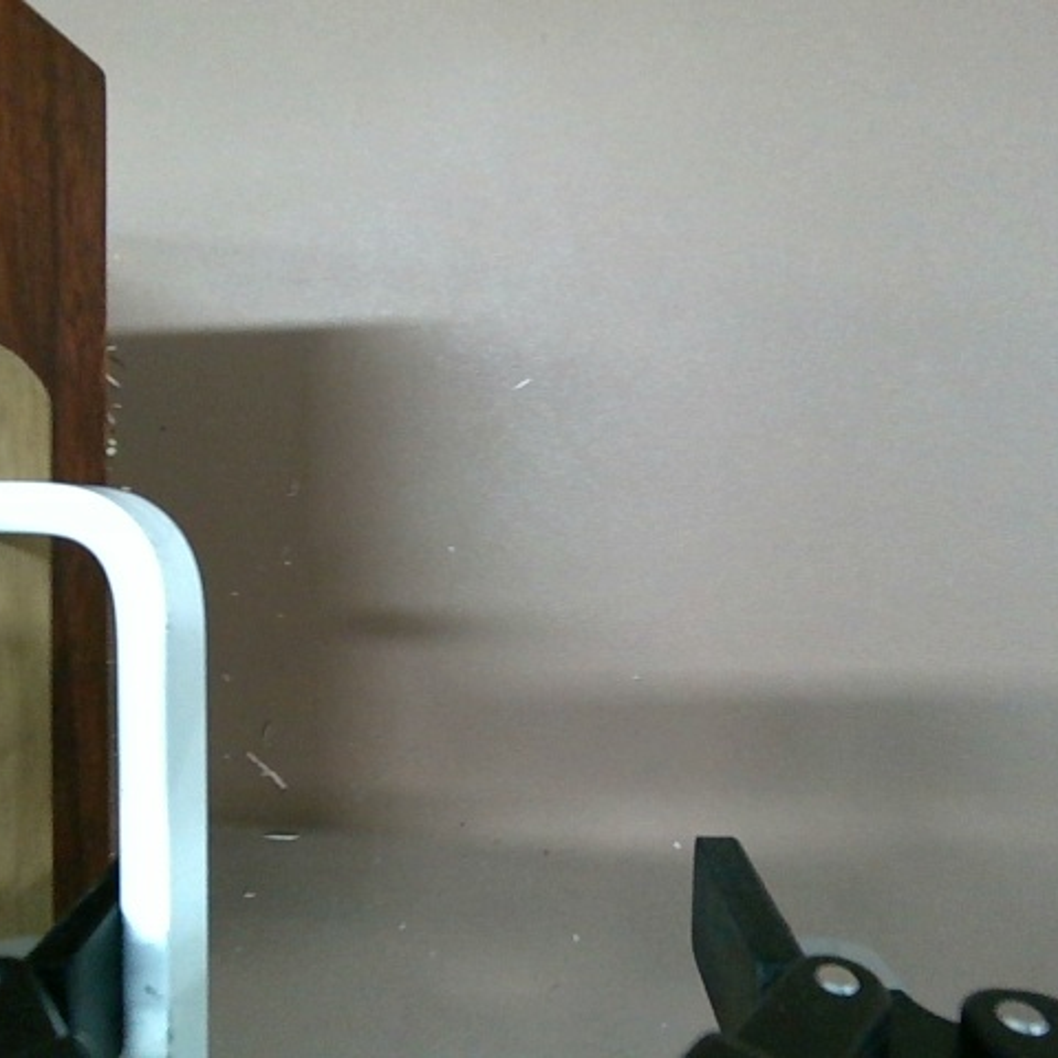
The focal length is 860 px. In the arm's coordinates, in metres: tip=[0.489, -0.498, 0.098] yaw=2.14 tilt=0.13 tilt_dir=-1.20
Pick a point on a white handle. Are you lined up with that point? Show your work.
White handle: pixel (157, 750)
Going straight down, the gripper lands at: (513, 714)
Error right in the image ≈ -0.030 m
Error up in the image ≈ 0.036 m, after correcting for the viewing angle (in raw pixels, the point is below the landing spot)
Image right, in the arm's axes = (cos(yaw), sin(yaw)) = (cos(2.14), sin(2.14)) = (-0.539, 0.842)
Image up, in the arm's axes = (-sin(yaw), cos(yaw)) = (-0.842, -0.539)
Move = error right · image right + error up · image up = -0.030 · (-0.539, 0.842) + 0.036 · (-0.842, -0.539) = (-0.014, -0.045) m
New position = tip + move = (0.489, -0.498) + (-0.014, -0.045) = (0.475, -0.543) m
Distance to move = √((-0.014)² + (-0.045)²) = 0.047 m
Lined up (within 0.02 m)? 0.047 ≥ 0.02, so no
